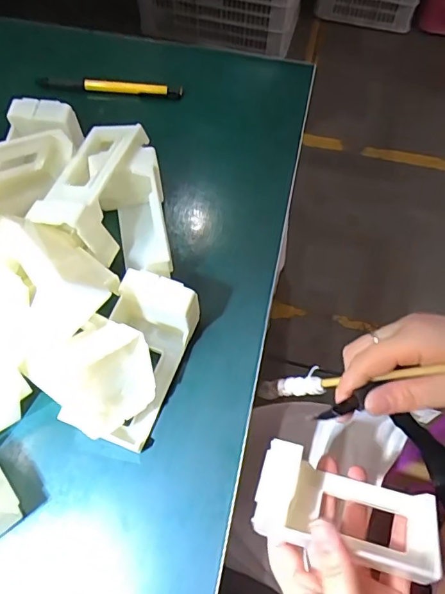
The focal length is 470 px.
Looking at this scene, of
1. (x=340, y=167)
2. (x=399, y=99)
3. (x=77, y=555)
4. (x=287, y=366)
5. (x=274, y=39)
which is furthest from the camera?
(x=399, y=99)

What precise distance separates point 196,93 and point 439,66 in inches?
64.83

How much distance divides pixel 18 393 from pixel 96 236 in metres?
0.12

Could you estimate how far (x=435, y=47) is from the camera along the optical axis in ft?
5.63

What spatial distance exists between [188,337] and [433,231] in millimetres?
1281

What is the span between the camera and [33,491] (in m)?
0.31

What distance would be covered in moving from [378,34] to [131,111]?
153.1 centimetres

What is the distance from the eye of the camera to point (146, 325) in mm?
352

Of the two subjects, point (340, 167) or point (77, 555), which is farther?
point (340, 167)

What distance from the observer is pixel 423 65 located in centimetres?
171.9

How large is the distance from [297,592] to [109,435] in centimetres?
14.7

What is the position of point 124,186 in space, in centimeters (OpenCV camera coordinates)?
(-8.1, -9.2, 39.3)

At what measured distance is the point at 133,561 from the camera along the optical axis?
296mm

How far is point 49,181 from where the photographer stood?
395mm

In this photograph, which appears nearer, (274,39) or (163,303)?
(163,303)

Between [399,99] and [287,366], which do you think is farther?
[399,99]

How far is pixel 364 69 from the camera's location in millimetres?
1679

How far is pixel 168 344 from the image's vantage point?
344 millimetres

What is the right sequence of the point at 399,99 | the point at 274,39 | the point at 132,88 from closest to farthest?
1. the point at 132,88
2. the point at 274,39
3. the point at 399,99

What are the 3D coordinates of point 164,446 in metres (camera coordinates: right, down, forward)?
(-0.039, 0.101, 0.322)

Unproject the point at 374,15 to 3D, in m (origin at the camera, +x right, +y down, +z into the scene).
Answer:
(0.532, -0.986, 1.664)

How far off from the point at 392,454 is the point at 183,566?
0.755 ft

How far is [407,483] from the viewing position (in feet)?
1.25
